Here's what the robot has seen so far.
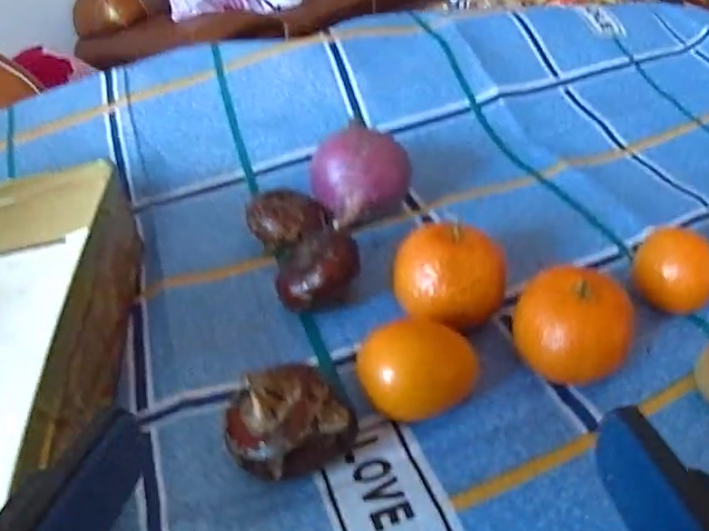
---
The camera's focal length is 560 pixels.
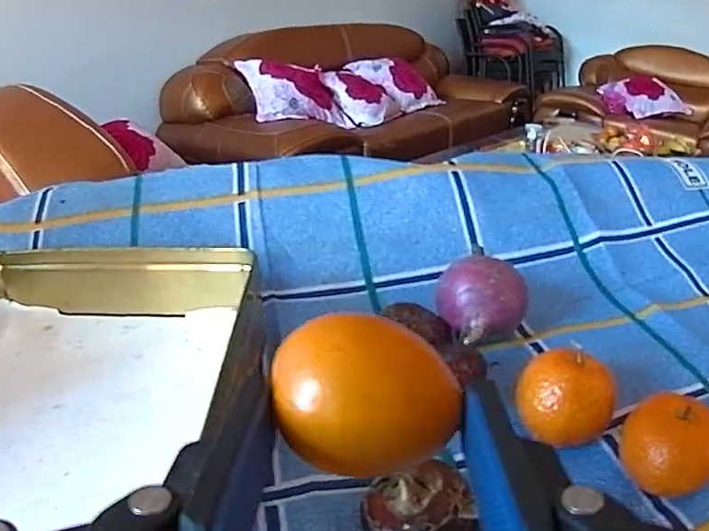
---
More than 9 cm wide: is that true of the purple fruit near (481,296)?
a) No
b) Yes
a) No
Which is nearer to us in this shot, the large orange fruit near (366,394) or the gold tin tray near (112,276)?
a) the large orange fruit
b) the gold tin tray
a) the large orange fruit
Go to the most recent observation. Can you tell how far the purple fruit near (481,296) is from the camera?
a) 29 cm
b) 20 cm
a) 29 cm
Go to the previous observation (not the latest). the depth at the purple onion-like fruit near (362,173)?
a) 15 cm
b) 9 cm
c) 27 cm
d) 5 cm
c) 27 cm
